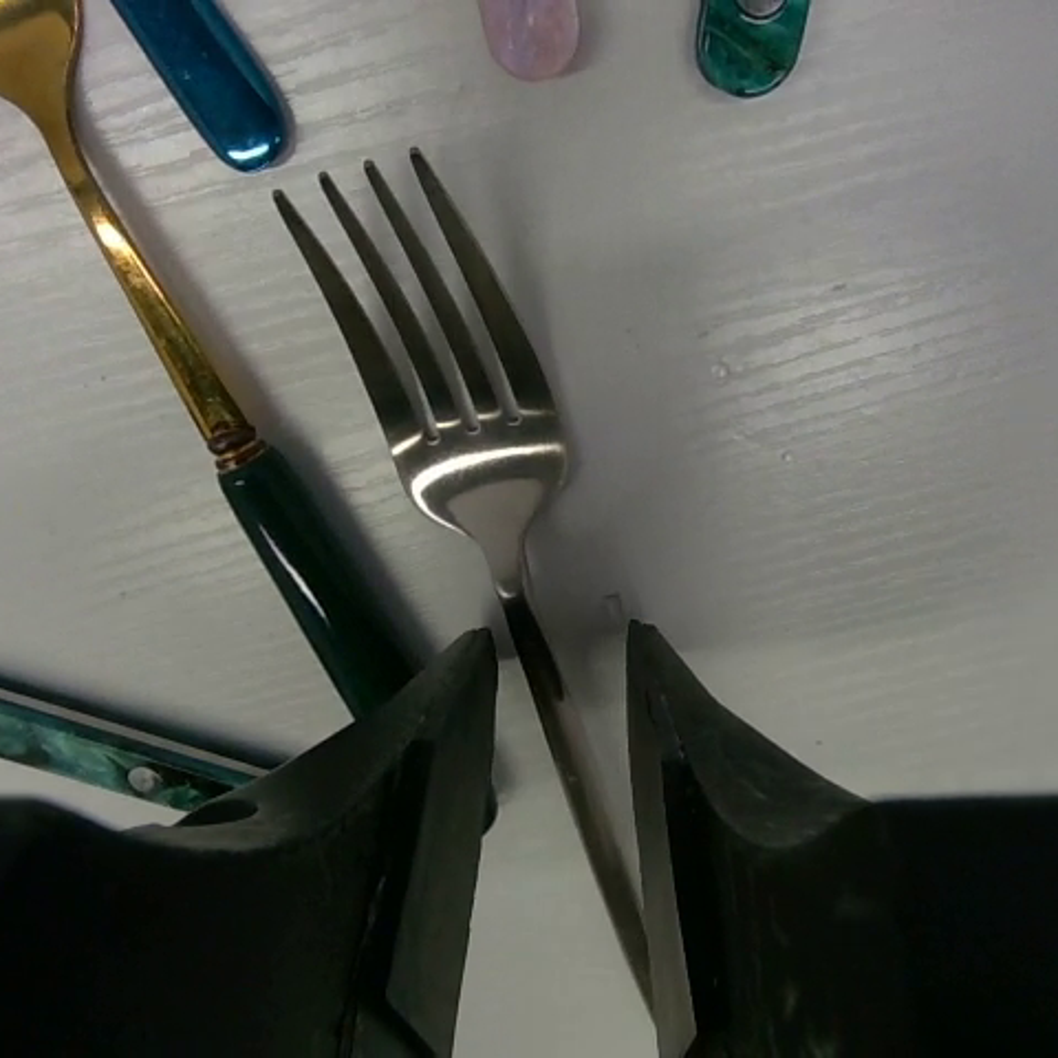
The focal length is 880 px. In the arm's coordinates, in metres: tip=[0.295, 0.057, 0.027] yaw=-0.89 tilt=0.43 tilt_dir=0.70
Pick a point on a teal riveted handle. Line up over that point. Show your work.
Teal riveted handle: pixel (36, 728)
Where the gripper would land: (561, 633)
Gap right in the picture ≈ -0.096 m
Gap up in the picture ≈ -0.016 m
Picture right, in the arm's axes = (cos(yaw), sin(yaw)) = (cos(-0.89), sin(-0.89)) = (0.629, -0.777)
Picture up, in the arm's axes = (-sin(yaw), cos(yaw)) = (0.777, 0.629)
Move = gap right × picture right + gap up × picture up = -0.096 × (0.629, -0.777) + (-0.016) × (0.777, 0.629) = (-0.073, 0.065) m
New position = tip + move = (0.295, 0.057) + (-0.073, 0.065) = (0.222, 0.122) m
Distance to move = √((-0.073)² + 0.065²) = 0.098 m
Already lined up (within 0.02 m)? 0.098 ≥ 0.02, so no
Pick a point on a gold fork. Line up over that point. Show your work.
Gold fork: pixel (133, 285)
Where the gripper would land: (561, 633)
Gap right in the picture ≈ -0.058 m
Gap up in the picture ≈ 0.061 m
Picture right, in the arm's axes = (cos(yaw), sin(yaw)) = (cos(-0.89), sin(-0.89)) = (0.629, -0.777)
Picture up, in the arm's axes = (-sin(yaw), cos(yaw)) = (0.777, 0.629)
Move = gap right × picture right + gap up × picture up = -0.058 × (0.629, -0.777) + 0.061 × (0.777, 0.629) = (0.011, 0.083) m
New position = tip + move = (0.295, 0.057) + (0.011, 0.083) = (0.306, 0.140) m
Distance to move = √(0.011² + 0.083²) = 0.084 m
Already lined up (within 0.02 m)? 0.084 ≥ 0.02, so no
